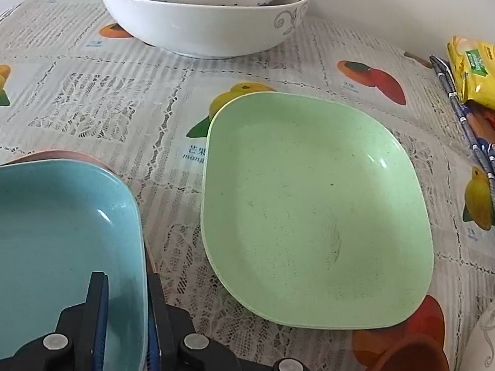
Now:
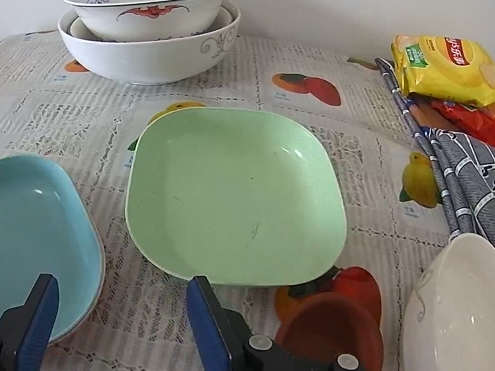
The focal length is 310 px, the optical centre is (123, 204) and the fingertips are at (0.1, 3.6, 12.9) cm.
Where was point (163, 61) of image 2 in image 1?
[226, 31]
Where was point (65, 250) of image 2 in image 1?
[113, 269]
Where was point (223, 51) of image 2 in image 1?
[294, 28]
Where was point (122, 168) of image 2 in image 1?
[180, 159]
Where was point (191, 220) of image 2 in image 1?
[267, 234]
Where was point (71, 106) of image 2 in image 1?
[110, 77]
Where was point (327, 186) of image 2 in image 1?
[412, 202]
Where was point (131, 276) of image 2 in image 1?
[197, 305]
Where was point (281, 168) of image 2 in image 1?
[364, 175]
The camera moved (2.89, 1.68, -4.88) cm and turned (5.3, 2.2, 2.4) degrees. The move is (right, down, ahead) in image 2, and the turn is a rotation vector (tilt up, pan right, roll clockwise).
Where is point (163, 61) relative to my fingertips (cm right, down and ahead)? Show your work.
In image 1: (226, 31)
Lens distortion: too large to triangulate
Depth ≈ 24.8 cm
Right of the camera ≈ 3.5 cm
Down from the camera ≈ -12.5 cm
From the fingertips = (right, down, depth) − fingertips = (3.5, -12.5, 24.8) − (0.1, 3.6, 12.9) = (3.4, -16.1, 11.9) cm
Would closing now pinch that exact spot? no
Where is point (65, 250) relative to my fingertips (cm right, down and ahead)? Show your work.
In image 1: (113, 269)
Lens distortion: small
Without the rotation = (113, 269) rotated by (-5.3, -2.2, -2.4) degrees = (104, 300)
Parallax in y = 300 − 250 = 50 px
Pixels from centre = 300 − 204 = 96 px
Depth = (focal length × move down − pixels from centre × move ahead) / parallax = (310 × 1.68 − 96 × (-4.88)) / 50 = (520.8 − (-468.48)) / 50 = 989.28 / 50 = 19.8 cm
Right of the camera = (x − centre x) × depth / focal length = (65 − 123) × 19.8 / 310 = -3.7 cm
Down from the camera = (y − centre y) × depth / focal length = (250 − 204) × 19.8 / 310 = 2.9 cm
From the fingertips = (right, down, depth) − fingertips = (-3.7, 2.9, 19.8) − (0.1, 3.6, 12.9) = (-3.8, -0.7, 6.9) cm
Would closing now pinch that exact spot? no
